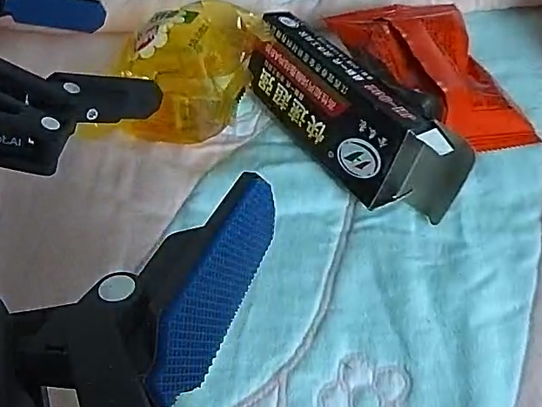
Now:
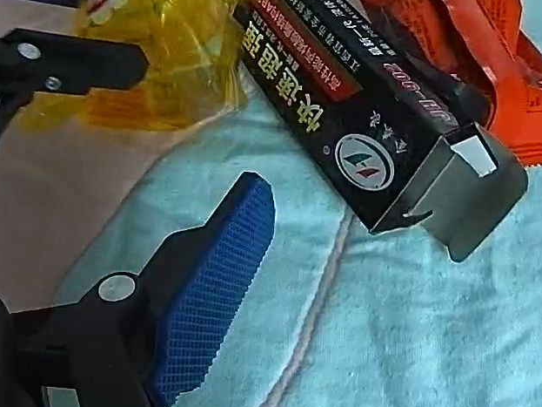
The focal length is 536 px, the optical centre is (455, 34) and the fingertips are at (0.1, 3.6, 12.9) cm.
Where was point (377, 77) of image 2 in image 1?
[360, 95]
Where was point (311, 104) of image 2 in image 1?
[316, 123]
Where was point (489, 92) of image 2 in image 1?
[442, 99]
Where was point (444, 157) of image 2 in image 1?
[415, 146]
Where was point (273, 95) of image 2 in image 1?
[287, 121]
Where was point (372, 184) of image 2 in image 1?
[366, 173]
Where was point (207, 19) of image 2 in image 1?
[220, 59]
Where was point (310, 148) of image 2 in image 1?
[318, 155]
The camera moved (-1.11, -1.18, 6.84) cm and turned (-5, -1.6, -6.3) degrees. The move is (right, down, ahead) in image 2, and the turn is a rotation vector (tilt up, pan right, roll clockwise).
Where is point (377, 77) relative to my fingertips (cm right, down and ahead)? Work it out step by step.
Same point in image 1: (360, 95)
Lens distortion: small
Corrected for the turn = (360, 95) rotated by (5, 1.6, 6.3) degrees = (372, 38)
Disparity in y = 38 − 77 = -39 px
Pixels from centre = 38 − 34 = 4 px
Depth = (focal length × move down − pixels from centre × move ahead) / disparity = (536 × (-1.18) − 4 × 6.84) / (-39) = (-632.48 − 27.36) / (-39) = -659.84 / (-39) = 16.9 cm
Right of the camera = (x − centre x) × depth / focal length = (377 − 455) × 16.9 / 536 = -2.5 cm
Down from the camera = (y − centre y) × depth / focal length = (77 − 34) × 16.9 / 536 = 1.4 cm
From the fingertips = (right, down, depth) − fingertips = (-2.5, 1.4, 16.9) − (0.1, 3.6, 12.9) = (-2.6, -2.2, 4.0) cm
If I closed now, would that point be between the fingertips? no
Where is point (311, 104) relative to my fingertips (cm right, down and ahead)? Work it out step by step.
Same point in image 1: (316, 123)
Lens distortion: small
Corrected for the turn = (316, 123) rotated by (5, 1.6, 6.3) degrees = (327, 60)
Disparity in y = 60 − 104 = -44 px
Pixels from centre = 60 − 34 = 26 px
Depth = (focal length × move down − pixels from centre × move ahead) / disparity = (536 × (-1.18) − 26 × 6.84) / (-44) = (-632.48 − 177.84) / (-44) = -810.32 / (-44) = 18.4 cm
Right of the camera ≈ -5.1 cm
Down from the camera ≈ 2.5 cm
From the fingertips = (right, down, depth) − fingertips = (-5.1, 2.5, 18.4) − (0.1, 3.6, 12.9) = (-5.2, -1.1, 5.5) cm
If I closed now, would that point be between the fingertips? no
